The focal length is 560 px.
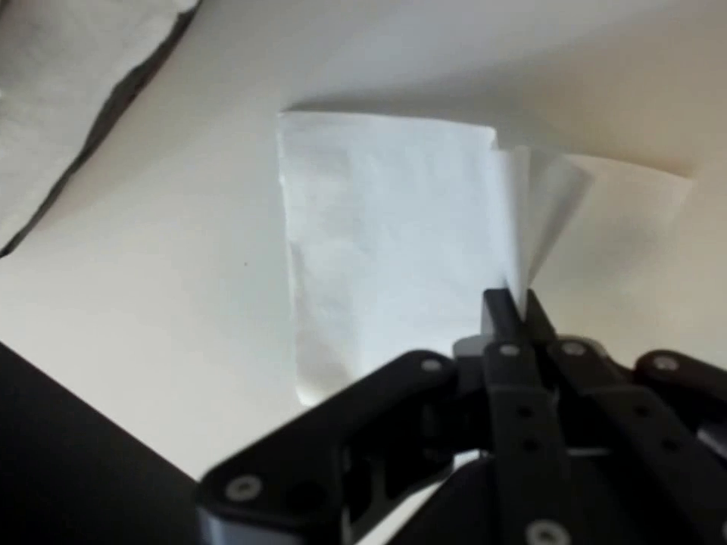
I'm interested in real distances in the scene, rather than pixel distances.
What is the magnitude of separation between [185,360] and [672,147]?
205 millimetres

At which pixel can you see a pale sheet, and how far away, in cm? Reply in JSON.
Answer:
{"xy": [620, 219], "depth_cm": 19.1}

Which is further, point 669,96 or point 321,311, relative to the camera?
point 321,311

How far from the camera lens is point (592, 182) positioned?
0.187 m

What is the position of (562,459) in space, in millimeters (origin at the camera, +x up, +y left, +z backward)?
(-29, -31, -84)

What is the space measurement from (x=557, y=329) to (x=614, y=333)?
22 millimetres

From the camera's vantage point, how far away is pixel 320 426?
10.2 centimetres

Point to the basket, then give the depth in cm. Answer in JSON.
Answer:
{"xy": [60, 106], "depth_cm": 11.2}

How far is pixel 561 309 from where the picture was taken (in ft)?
0.683

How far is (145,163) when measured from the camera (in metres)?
0.209

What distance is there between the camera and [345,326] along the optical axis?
8.53 inches

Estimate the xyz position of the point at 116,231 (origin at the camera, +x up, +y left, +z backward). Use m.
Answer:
(0.016, 0.095, -0.222)

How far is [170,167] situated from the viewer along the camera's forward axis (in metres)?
0.208

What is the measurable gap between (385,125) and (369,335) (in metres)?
0.080

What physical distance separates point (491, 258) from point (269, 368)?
4.30 inches

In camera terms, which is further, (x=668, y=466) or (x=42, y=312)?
(x=42, y=312)

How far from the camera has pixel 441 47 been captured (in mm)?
178

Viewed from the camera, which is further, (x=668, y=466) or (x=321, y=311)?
(x=321, y=311)

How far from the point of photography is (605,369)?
118 millimetres

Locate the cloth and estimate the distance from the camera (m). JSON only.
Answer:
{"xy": [394, 226], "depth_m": 0.193}
